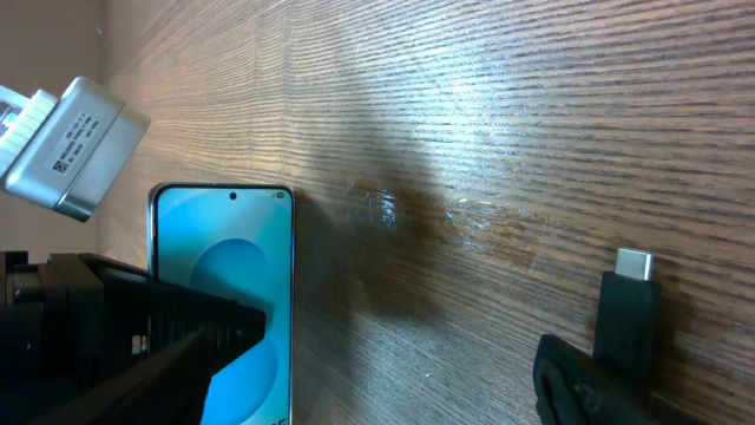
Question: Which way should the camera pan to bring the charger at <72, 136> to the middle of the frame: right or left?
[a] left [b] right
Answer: a

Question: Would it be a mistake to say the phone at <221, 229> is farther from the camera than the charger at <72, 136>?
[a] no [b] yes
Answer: a

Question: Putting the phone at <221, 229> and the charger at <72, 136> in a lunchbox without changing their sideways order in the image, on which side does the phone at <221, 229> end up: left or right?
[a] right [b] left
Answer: a

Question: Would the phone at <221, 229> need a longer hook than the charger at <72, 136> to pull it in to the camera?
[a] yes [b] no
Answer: a

